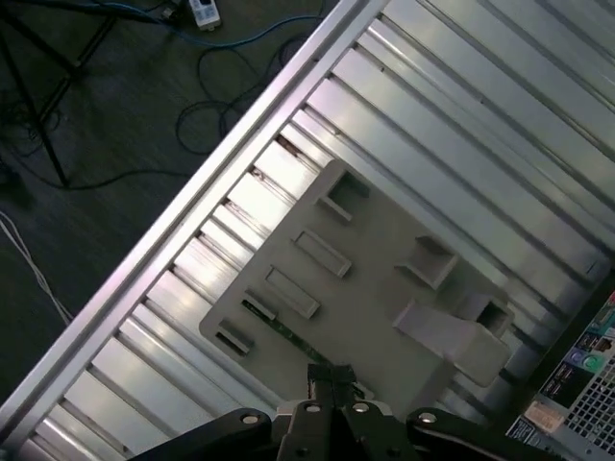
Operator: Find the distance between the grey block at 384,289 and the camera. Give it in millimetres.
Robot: 355
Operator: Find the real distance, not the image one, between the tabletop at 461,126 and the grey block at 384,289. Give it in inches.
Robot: 7.0
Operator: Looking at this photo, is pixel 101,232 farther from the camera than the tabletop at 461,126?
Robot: Yes
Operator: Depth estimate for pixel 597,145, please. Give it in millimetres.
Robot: 376
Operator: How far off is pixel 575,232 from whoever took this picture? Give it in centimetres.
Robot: 37.0
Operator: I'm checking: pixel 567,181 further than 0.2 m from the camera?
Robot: Yes
